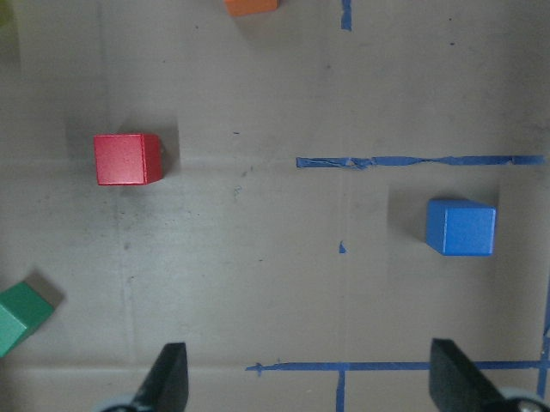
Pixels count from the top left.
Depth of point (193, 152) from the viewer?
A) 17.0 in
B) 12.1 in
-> A
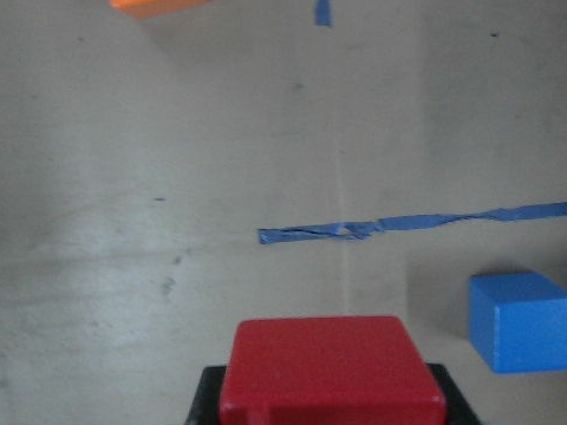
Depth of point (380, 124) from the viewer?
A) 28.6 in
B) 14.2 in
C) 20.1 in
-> B
